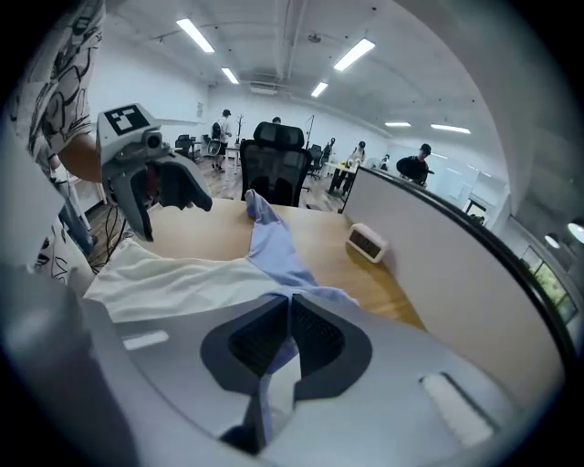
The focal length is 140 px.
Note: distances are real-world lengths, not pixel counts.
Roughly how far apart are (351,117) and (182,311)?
20.870ft

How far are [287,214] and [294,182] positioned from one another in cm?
54.5

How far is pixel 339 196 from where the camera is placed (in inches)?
137.98

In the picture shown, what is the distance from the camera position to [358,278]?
1.115 ft

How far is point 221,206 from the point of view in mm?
507

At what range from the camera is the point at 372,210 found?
485mm

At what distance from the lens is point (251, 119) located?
3905 millimetres

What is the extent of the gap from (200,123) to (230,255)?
234.30 inches

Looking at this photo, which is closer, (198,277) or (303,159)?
(198,277)

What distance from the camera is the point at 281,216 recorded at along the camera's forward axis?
1.754ft

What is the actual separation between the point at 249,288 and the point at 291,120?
545.2 cm

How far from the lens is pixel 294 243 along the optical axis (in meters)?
0.412

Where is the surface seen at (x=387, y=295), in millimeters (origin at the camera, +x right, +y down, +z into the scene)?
(251, 178, 300)

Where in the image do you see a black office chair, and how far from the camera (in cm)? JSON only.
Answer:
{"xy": [279, 160], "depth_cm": 94.8}

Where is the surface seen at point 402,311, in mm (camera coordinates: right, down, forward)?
(280, 210, 262)

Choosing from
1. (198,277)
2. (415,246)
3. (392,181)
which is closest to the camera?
(198,277)

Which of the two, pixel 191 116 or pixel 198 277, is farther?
pixel 191 116

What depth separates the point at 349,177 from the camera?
3.535m
